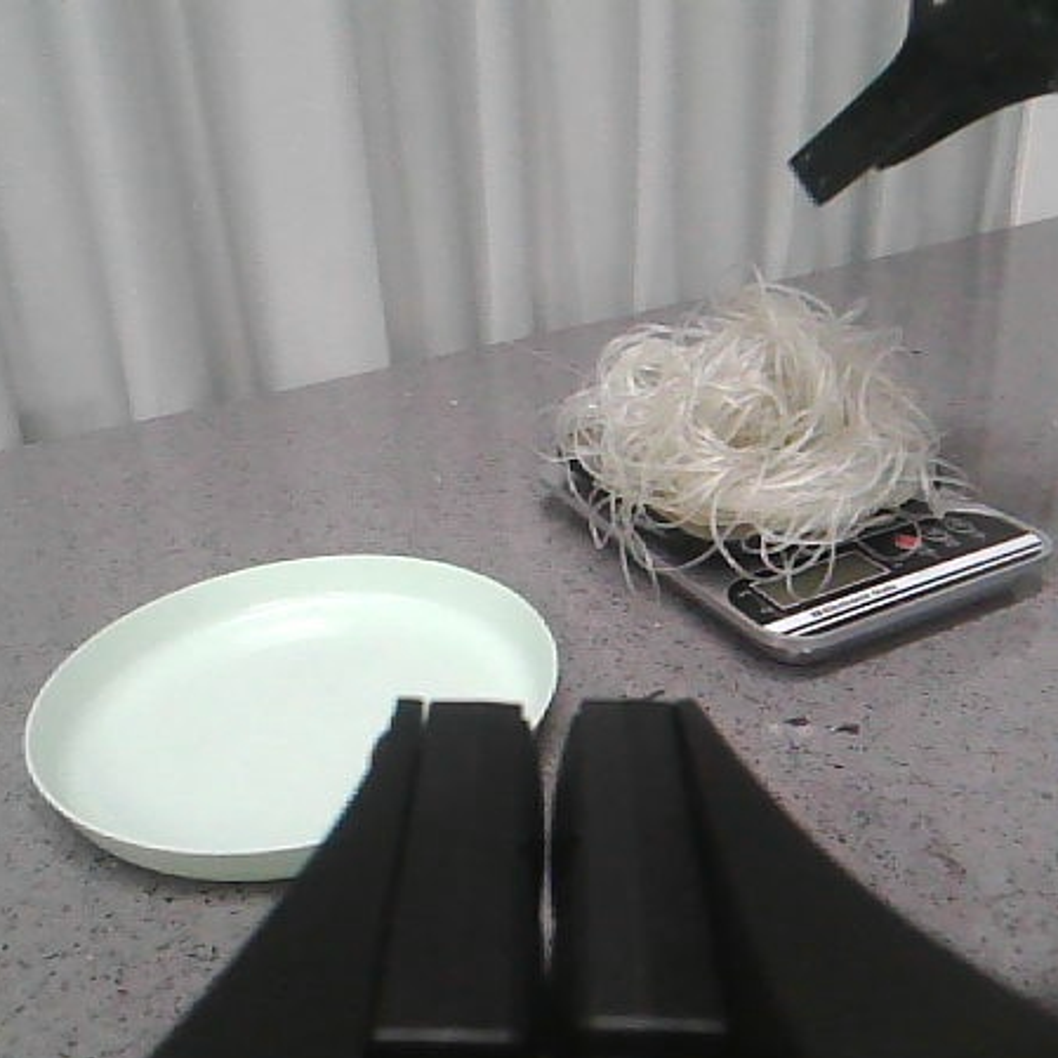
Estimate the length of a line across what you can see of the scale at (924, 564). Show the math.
Real span: about 14.1 cm
Edge pixels: (692, 598), (1035, 567)
Apparent span = sqrt((1035 - 692)^2 + (598 - 567)^2) = 344 px
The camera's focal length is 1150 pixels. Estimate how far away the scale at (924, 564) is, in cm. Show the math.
Distance from the camera = focal length * real span / apparent span = 1150 * 14.1 / 344 = 47.1 cm
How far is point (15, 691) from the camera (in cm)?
45.9
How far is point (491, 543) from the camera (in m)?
0.557
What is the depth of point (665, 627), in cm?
47.7
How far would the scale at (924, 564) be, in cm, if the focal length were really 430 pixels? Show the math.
Distance from the camera = focal length * real span / apparent span = 430 * 14.1 / 344 = 17.6 cm
